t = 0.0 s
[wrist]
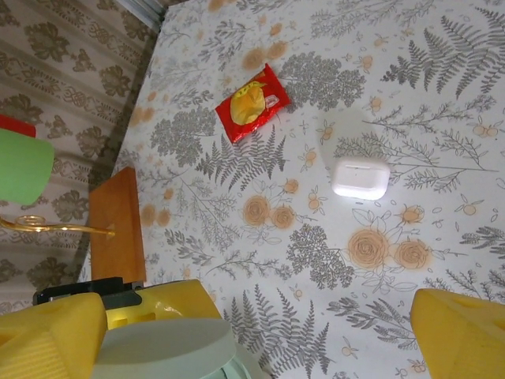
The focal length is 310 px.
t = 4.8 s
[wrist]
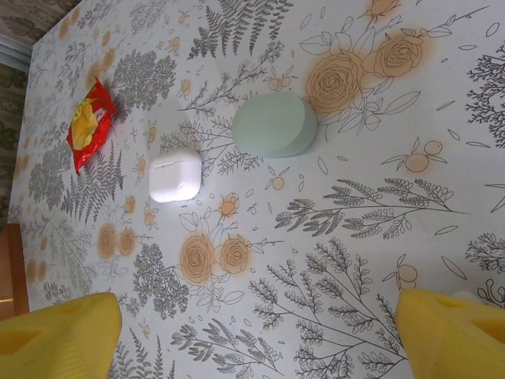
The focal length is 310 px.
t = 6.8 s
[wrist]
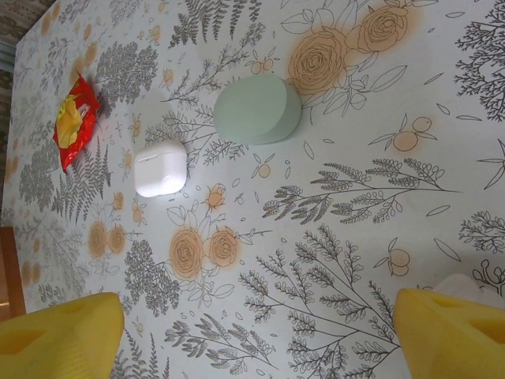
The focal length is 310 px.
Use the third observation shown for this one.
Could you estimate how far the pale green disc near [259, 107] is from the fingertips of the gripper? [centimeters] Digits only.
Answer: 12.9
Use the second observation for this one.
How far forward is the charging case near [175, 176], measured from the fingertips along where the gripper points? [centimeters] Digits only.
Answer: 16.8
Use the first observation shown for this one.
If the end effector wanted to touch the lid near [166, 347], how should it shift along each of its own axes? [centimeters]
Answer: left by 2.8; down by 0.9; back by 0.7
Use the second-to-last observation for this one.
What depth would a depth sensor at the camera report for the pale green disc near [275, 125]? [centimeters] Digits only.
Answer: 19.9
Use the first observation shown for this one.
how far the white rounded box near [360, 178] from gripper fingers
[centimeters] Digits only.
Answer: 25.4
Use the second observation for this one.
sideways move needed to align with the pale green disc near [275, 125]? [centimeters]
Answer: right by 1.3
